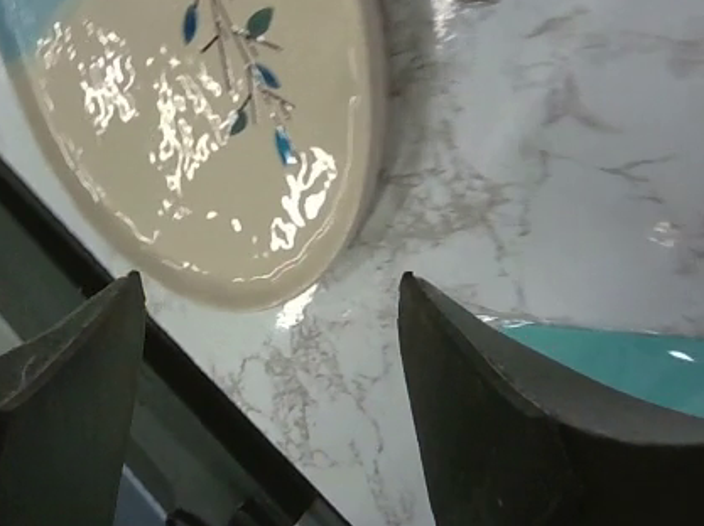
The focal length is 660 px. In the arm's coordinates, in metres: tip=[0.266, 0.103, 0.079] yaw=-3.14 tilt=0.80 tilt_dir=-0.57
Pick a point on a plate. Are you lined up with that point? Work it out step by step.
Plate: at (186, 22)
Spot straight below the gripper: (428, 191)
Gap right in the picture ≈ -0.100 m
Gap up in the picture ≈ 0.037 m
Picture right, in the arm's axes = (cos(yaw), sin(yaw)) = (cos(-3.14), sin(-3.14)) = (-1.000, -0.002)
Picture up, in the arm's axes = (-sin(yaw), cos(yaw)) = (0.002, -1.000)
Move = gap right * picture right + gap up * picture up = -0.100 * (-1.000, -0.002) + 0.037 * (0.002, -1.000) = (0.100, -0.037) m
New position = tip + move = (0.266, 0.103) + (0.100, -0.037) = (0.366, 0.066) m
Length of the move = sqrt(0.100^2 + (-0.037)^2) = 0.107 m
Lined up (within 0.02 m)? 0.107 >= 0.02, so no
